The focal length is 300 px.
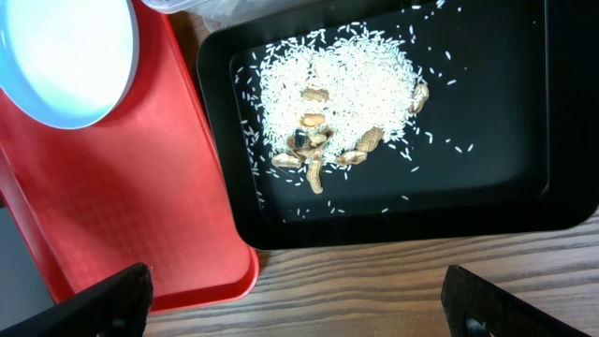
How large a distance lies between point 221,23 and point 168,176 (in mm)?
167

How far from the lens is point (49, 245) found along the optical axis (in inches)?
15.34

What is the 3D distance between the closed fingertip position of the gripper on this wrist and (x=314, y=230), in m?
0.19

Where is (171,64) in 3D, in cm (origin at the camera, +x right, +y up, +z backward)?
(-12.0, 9.9, -29.0)

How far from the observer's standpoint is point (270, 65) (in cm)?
26.7

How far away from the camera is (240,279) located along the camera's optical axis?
1.093 feet

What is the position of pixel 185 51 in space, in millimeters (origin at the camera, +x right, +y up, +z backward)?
(-105, 110, -286)

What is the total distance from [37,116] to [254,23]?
0.877 ft

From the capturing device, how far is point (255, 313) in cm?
33.9

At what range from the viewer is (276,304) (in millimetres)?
329

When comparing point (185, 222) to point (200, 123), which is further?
point (185, 222)

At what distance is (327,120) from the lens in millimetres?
263

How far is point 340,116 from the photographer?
260 millimetres

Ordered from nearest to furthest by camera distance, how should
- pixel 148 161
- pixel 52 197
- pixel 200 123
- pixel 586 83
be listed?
pixel 586 83 < pixel 200 123 < pixel 148 161 < pixel 52 197

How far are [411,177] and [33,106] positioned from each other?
0.40 meters

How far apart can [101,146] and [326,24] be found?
0.27 m

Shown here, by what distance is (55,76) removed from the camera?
0.32 metres

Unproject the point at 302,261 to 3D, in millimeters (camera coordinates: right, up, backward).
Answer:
(6, -95, -308)

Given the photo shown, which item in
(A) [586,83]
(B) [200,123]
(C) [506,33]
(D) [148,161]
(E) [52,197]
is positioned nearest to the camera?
(A) [586,83]

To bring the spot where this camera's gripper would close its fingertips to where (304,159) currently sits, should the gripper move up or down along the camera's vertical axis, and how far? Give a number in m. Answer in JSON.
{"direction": "up", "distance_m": 0.042}

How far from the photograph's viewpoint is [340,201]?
0.928 ft

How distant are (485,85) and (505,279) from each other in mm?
170

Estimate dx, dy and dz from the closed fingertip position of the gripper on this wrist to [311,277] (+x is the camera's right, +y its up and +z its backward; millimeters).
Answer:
(15, -78, -216)

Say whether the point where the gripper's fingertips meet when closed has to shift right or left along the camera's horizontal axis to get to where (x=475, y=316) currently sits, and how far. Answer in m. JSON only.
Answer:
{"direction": "right", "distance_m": 0.047}

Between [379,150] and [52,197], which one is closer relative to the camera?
[379,150]

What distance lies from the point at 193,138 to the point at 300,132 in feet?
0.37

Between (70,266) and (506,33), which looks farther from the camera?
(70,266)
